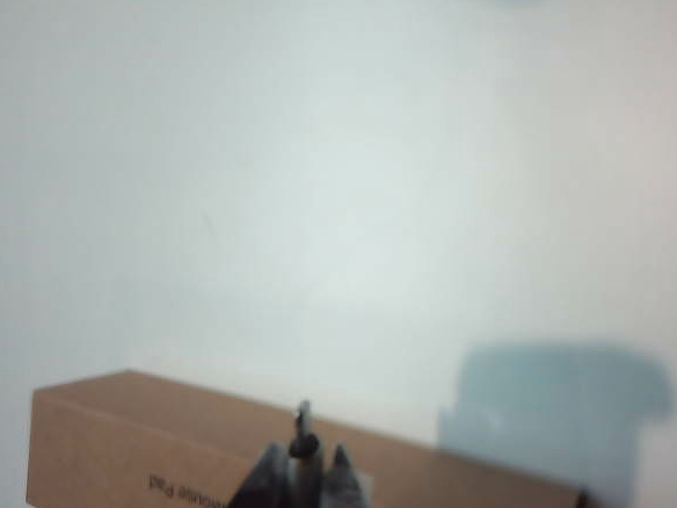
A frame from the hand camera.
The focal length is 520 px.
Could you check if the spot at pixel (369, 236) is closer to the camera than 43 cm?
Yes.
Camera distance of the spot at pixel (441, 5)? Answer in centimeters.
Around 25.4 cm.
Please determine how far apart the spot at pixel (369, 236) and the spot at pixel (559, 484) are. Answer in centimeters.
My estimate is 14.4 cm.
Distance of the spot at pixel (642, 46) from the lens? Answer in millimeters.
Roughly 211 mm.
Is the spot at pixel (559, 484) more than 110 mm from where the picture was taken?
Yes.
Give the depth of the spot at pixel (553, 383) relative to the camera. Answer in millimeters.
Estimated at 231 mm.
